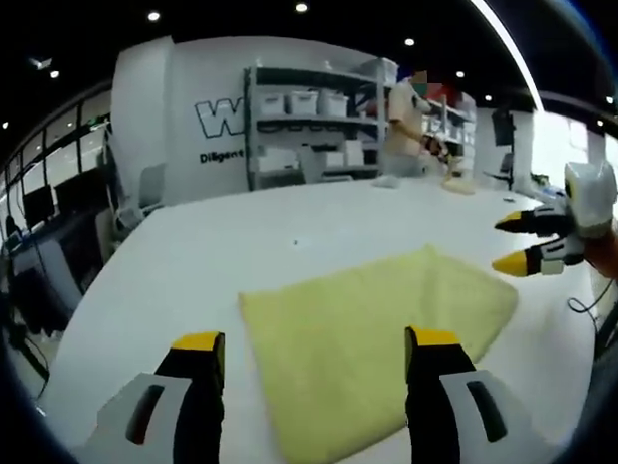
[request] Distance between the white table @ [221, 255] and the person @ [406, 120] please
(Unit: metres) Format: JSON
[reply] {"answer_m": 1.48}
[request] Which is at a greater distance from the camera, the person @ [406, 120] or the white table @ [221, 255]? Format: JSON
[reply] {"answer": "person"}
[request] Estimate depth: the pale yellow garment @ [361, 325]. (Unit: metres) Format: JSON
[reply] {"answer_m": 0.22}
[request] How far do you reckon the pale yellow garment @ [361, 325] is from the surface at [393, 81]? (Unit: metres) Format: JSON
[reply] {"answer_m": 3.13}
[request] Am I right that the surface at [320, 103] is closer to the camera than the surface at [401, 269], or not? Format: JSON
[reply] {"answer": false}
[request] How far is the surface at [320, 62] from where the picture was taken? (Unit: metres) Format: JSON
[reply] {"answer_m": 2.24}
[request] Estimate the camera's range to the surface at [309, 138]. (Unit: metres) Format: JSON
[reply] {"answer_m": 2.60}
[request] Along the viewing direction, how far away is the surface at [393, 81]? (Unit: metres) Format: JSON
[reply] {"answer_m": 2.21}
